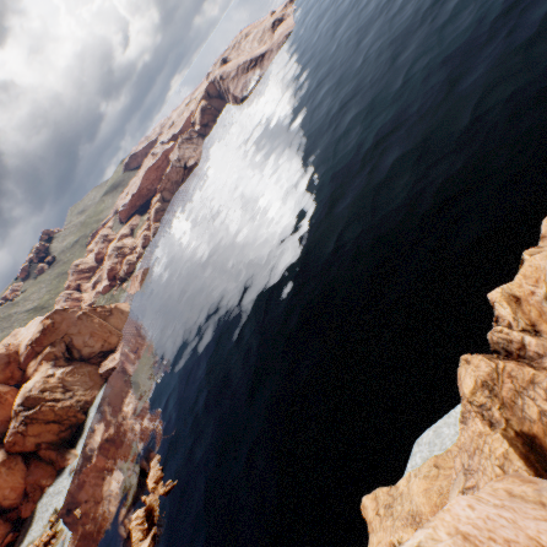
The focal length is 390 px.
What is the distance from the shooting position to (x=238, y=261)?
241 feet

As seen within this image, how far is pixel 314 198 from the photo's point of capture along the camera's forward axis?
63.3 meters

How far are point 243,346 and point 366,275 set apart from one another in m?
21.5

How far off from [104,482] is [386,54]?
90092mm

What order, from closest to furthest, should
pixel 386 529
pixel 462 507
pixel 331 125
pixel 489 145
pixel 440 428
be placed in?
pixel 462 507
pixel 386 529
pixel 440 428
pixel 489 145
pixel 331 125

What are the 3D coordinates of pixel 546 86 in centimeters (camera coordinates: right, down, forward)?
(2528, -1710, 3906)

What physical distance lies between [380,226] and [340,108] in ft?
119

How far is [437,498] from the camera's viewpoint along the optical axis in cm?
2036

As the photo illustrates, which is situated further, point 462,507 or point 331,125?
point 331,125

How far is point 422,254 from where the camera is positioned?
3926cm

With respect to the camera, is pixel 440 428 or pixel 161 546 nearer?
pixel 440 428

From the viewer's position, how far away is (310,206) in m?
62.8

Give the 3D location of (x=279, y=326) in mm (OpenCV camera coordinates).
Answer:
(673, 7259, 51598)

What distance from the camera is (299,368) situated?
43900 mm

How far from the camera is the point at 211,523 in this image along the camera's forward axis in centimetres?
4096

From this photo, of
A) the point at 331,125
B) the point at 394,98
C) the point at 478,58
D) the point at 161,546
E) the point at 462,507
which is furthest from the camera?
the point at 331,125

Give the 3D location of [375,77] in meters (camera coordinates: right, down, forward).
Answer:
(16.86, -32.00, 69.16)

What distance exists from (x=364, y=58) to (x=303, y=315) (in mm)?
54708

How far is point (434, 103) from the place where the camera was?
170ft

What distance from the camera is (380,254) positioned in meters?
44.0

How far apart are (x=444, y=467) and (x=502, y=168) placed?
2746cm

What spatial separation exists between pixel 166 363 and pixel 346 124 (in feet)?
177

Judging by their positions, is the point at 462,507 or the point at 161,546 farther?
the point at 161,546
